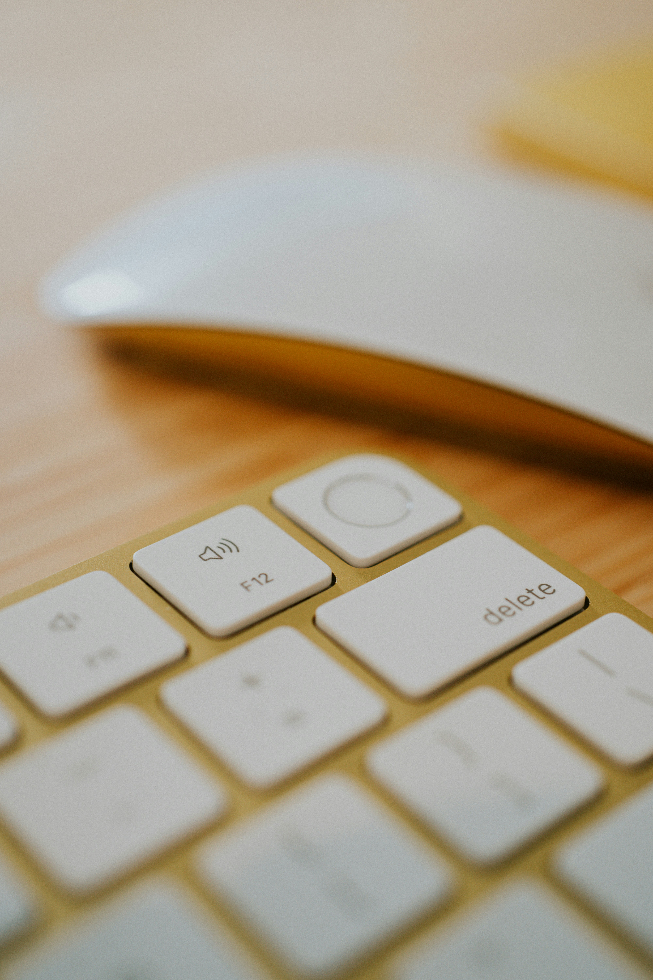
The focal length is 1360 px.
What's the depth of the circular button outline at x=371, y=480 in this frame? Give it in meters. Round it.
0.15 m
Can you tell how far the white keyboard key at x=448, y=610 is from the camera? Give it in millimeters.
136 mm
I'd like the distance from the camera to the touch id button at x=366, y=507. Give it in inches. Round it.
6 in
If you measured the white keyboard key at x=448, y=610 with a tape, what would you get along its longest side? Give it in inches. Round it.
1 in
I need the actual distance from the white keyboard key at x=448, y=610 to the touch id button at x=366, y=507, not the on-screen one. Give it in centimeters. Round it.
2 cm
